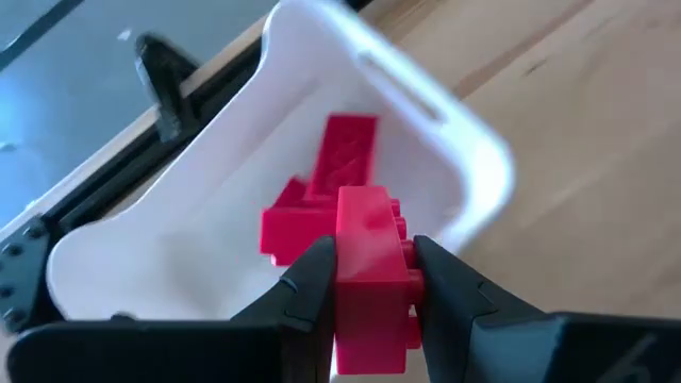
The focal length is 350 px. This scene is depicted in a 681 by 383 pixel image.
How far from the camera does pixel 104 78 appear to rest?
1.34 metres

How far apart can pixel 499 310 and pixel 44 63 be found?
1.91 meters

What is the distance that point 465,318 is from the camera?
63mm

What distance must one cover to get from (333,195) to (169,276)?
137 millimetres

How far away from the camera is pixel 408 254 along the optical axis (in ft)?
0.31

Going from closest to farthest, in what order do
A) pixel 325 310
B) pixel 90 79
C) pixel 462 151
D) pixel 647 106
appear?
pixel 325 310 → pixel 462 151 → pixel 647 106 → pixel 90 79

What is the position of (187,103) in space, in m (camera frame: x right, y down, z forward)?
(-0.104, -0.061, 0.230)

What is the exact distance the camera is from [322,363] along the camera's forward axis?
0.07 m

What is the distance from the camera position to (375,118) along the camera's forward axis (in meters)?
0.20

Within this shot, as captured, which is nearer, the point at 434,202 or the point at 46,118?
the point at 434,202

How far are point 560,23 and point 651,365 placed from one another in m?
0.25

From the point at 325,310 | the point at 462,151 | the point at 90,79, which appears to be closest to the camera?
the point at 325,310

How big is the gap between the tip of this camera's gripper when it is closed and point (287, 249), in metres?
0.07

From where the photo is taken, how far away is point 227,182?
0.24 metres

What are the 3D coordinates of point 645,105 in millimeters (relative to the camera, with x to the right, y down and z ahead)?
(185, -54, 208)

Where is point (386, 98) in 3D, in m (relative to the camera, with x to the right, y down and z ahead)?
(0.026, -0.057, 0.206)

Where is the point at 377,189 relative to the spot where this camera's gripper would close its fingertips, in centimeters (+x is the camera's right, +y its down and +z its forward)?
(0.2, -2.1, 1.5)

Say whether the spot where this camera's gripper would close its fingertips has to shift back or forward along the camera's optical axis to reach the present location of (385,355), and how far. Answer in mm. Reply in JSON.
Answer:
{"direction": "back", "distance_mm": 23}

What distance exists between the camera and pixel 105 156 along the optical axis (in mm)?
251

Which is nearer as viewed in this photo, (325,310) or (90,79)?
(325,310)

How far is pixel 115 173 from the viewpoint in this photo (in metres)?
0.24

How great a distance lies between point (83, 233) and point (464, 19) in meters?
0.26

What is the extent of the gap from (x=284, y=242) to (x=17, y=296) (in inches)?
8.36

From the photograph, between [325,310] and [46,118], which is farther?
[46,118]

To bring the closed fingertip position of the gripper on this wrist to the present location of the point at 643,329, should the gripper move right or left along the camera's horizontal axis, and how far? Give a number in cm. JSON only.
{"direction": "right", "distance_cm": 2.1}

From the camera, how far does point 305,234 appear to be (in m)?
0.17

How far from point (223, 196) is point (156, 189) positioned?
52 millimetres
